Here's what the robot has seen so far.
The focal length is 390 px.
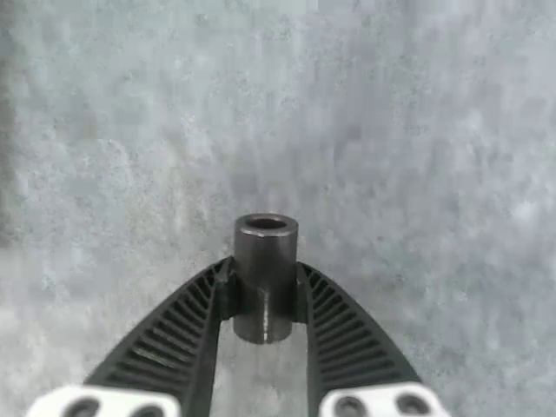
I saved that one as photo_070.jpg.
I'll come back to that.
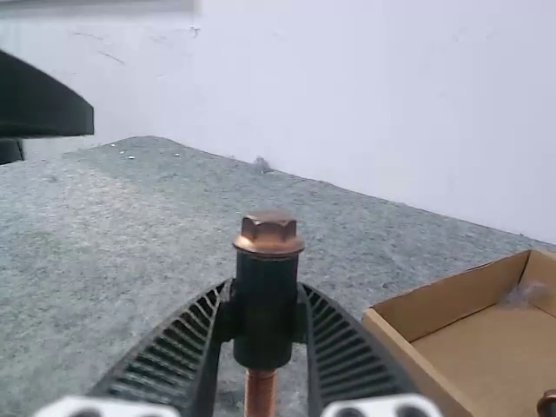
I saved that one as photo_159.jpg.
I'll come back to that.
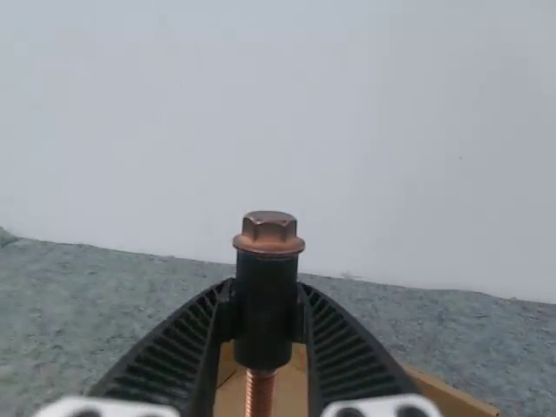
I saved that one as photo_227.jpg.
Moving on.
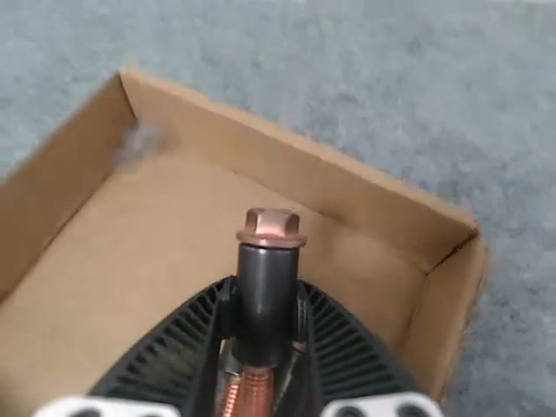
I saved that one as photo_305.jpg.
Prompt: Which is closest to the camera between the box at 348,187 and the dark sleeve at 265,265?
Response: The dark sleeve

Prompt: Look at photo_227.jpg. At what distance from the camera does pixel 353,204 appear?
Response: 41.1cm

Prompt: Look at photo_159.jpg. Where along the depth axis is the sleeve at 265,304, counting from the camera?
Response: 11.6cm

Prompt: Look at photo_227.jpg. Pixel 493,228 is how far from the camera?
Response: 39.0cm

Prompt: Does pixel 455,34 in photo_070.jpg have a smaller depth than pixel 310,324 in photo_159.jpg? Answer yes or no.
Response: No

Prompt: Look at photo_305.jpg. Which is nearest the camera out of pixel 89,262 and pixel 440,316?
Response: Pixel 440,316

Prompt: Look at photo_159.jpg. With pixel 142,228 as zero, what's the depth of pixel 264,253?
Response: -30.1cm

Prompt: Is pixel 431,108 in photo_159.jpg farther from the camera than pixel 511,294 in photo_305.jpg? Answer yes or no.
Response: Yes

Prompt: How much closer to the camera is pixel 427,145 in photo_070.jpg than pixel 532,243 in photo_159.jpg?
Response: 26.8cm

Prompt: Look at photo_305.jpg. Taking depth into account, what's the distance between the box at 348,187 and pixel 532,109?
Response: 13.4cm

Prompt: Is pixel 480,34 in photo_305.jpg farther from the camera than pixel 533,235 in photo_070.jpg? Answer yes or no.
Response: Yes

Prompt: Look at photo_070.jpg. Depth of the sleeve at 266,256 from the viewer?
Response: 11.4cm

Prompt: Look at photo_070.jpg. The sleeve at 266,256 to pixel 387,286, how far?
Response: 5.3cm

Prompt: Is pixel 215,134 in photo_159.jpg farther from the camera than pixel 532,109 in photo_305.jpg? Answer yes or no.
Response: Yes

